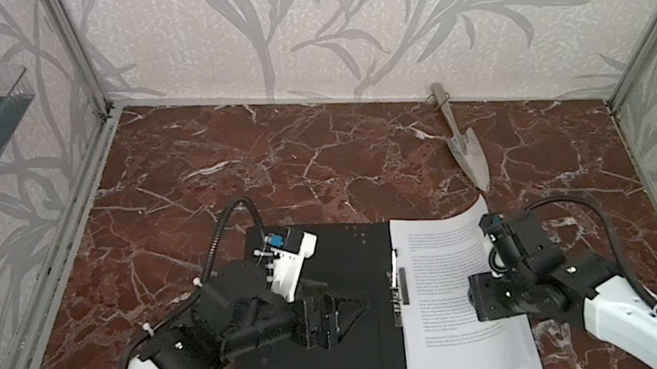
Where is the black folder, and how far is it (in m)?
(370, 357), 0.871 m
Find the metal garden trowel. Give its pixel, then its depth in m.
(465, 146), 1.153 m
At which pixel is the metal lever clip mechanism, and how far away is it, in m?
(400, 296), 0.923 m
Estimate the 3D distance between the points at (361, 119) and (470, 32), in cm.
29.8
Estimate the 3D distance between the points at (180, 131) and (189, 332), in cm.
64.0
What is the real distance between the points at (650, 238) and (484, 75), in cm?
47.4
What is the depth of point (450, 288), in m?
0.942
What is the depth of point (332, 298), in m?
0.675
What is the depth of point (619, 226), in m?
1.035
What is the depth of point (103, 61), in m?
1.178
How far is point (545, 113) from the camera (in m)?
1.230
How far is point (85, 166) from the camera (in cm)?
118.3
